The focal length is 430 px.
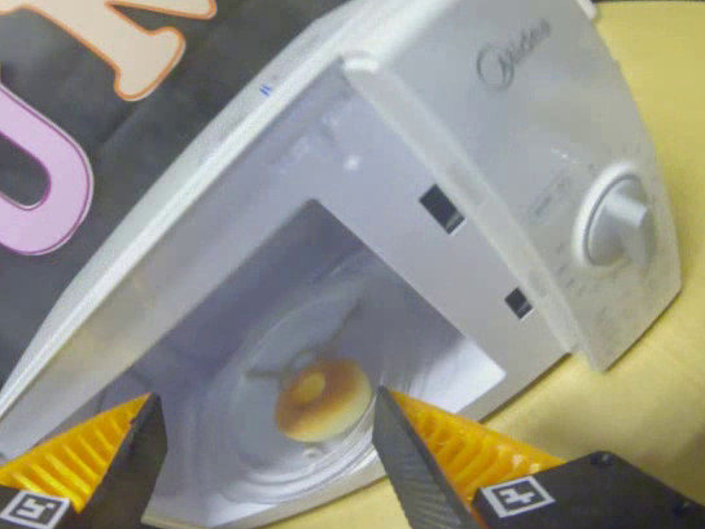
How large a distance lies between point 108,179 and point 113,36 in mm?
227

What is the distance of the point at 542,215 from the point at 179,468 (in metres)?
0.371

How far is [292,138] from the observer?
131mm

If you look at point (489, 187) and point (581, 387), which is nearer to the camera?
point (489, 187)

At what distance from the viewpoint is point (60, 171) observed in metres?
0.462

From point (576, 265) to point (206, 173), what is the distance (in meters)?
0.149

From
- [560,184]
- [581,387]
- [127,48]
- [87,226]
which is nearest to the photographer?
[560,184]

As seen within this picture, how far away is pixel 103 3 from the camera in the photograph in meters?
0.352

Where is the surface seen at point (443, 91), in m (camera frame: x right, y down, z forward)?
(0.028, -0.054, 0.106)

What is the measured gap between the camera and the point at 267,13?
1.405ft

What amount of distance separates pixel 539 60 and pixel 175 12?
0.485 metres

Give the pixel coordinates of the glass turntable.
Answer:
(259, 449)

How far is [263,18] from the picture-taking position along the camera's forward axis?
1.414 feet

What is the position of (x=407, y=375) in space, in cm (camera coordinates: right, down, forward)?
(4.2, 8.9, 28.5)

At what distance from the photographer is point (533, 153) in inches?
4.86

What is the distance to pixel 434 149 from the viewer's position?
0.416 ft

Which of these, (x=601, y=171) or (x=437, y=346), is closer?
(x=601, y=171)

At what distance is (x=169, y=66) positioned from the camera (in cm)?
43.0

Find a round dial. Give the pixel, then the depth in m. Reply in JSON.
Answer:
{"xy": [617, 222], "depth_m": 0.142}
